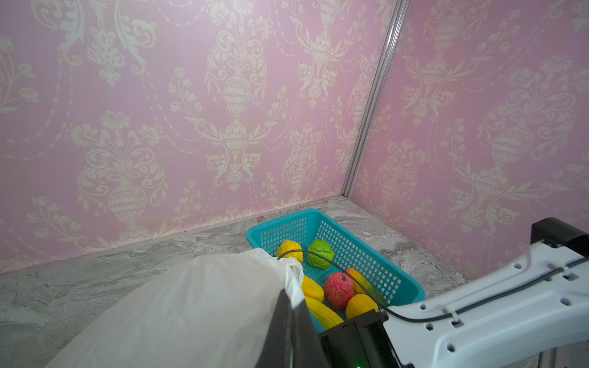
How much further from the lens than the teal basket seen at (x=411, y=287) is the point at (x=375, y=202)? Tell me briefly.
The point at (x=375, y=202) sits 51.5cm further back.

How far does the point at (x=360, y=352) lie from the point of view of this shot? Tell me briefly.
The point at (x=360, y=352) sits about 19.1cm away.

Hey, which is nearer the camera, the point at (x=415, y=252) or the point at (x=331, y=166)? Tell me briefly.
The point at (x=415, y=252) is closer.

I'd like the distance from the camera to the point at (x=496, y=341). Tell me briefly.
Its depth is about 16.2cm.

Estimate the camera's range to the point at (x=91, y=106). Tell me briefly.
Looks like 43.0cm.

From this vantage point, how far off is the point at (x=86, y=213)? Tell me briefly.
The point at (x=86, y=213) sits about 49.5cm away.

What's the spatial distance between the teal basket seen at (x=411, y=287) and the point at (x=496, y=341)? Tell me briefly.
My estimate is 32.5cm.

